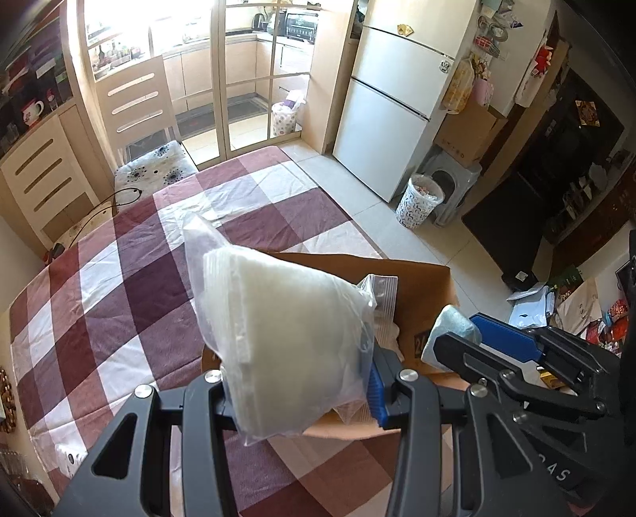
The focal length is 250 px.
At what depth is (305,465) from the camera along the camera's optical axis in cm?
24.8

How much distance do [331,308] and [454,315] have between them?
0.082 meters

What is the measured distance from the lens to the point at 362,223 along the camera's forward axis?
1428 mm

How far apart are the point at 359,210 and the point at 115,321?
1.403 metres

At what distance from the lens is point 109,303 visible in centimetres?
30.7

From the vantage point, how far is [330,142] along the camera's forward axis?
1647 millimetres

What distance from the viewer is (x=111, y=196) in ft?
2.554

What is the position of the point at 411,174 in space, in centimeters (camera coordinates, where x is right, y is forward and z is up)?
(63.7, 140.3, 59.2)

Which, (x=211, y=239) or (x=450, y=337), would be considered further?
(x=450, y=337)

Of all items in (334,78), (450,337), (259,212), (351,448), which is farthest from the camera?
(334,78)

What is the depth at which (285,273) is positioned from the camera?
0.074 metres

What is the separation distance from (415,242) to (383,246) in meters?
0.238

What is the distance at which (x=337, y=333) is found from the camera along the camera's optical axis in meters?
0.081

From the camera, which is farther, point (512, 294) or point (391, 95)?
point (512, 294)

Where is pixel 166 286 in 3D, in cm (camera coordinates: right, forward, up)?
(-23.2, 34.1, -3.2)

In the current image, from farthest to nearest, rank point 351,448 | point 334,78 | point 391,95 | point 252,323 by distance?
point 334,78, point 391,95, point 351,448, point 252,323

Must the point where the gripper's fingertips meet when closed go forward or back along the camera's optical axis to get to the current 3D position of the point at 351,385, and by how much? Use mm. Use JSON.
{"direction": "back", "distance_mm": 46}

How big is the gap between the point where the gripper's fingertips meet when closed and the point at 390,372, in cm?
5.8

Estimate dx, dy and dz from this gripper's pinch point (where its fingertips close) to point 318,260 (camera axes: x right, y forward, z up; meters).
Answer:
(0.007, 0.089, 0.040)

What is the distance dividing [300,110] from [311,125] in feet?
0.522

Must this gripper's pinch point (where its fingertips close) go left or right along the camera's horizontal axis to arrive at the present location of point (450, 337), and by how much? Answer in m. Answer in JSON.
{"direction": "right", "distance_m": 0.073}

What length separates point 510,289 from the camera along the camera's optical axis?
1365 millimetres

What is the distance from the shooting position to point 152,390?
0.064m

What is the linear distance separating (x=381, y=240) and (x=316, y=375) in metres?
1.388

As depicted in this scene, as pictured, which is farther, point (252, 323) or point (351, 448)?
point (351, 448)

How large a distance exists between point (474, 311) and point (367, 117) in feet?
4.363

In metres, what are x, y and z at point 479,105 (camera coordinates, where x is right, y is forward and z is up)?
(0.868, 0.838, 0.834)
